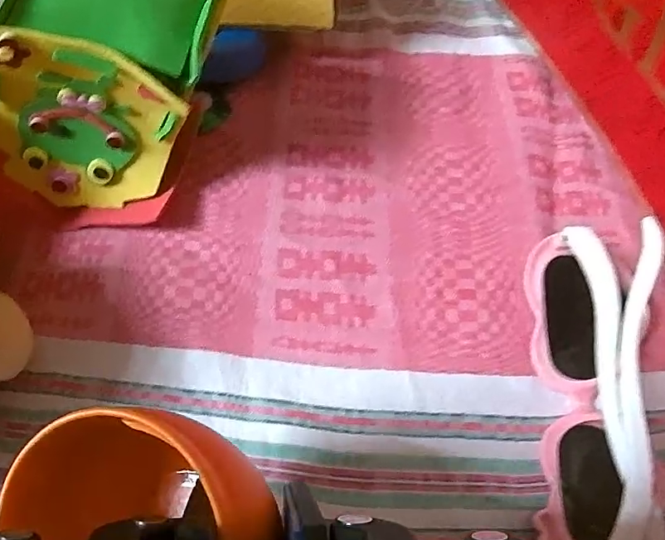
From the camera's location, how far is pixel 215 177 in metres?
0.275

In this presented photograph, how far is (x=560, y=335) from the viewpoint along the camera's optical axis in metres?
0.223

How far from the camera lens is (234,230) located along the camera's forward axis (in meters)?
0.262

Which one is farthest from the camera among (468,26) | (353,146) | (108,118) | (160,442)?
(468,26)

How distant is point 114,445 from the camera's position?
0.457 feet

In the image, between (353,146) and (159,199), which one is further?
(353,146)

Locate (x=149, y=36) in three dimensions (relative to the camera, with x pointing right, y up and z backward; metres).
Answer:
(-0.061, 0.083, -0.200)

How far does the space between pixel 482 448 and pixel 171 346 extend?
0.126 meters

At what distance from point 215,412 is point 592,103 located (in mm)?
220

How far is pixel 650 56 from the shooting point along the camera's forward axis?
0.710ft

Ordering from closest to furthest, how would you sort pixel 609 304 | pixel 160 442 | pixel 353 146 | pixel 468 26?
pixel 160 442 < pixel 609 304 < pixel 353 146 < pixel 468 26

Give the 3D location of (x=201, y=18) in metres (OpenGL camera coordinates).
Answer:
(-0.045, 0.093, -0.209)

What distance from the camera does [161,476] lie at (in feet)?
0.490

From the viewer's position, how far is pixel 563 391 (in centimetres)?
22.2

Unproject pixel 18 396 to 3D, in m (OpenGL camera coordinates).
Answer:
(-0.128, -0.050, -0.227)

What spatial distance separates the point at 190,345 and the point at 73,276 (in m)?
0.065

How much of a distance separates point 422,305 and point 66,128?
16.0cm

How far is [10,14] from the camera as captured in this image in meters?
0.183

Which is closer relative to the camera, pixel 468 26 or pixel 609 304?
pixel 609 304

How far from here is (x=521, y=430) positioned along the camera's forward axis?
217mm

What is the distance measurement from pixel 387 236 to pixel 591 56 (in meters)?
0.130
